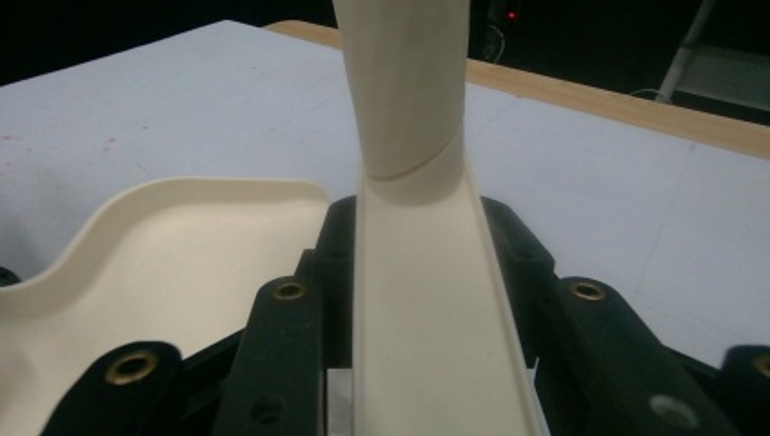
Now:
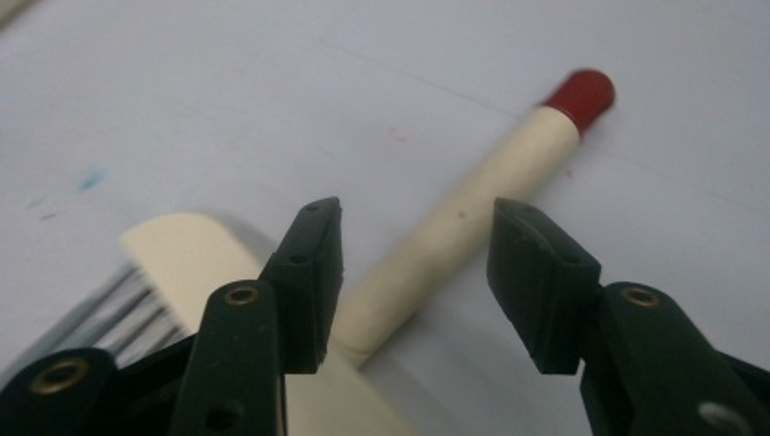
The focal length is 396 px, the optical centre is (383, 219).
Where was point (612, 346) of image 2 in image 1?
on the gripper
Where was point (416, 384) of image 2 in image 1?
out of view
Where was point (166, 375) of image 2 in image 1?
on the gripper
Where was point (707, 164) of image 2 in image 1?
out of view
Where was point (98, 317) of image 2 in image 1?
out of view
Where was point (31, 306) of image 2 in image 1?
out of view
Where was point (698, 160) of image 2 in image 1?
out of view
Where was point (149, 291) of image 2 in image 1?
out of view
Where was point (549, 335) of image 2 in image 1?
on the gripper
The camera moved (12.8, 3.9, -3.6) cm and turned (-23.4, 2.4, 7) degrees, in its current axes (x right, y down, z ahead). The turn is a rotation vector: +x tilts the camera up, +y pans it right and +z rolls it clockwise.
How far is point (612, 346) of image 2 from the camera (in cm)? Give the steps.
Match in image 1: it moves with the camera, so can't triangulate
Estimated depth: about 6.2 cm
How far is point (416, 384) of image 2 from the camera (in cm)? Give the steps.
Match in image 1: out of view, so can't triangulate
Estimated depth: about 13.3 cm
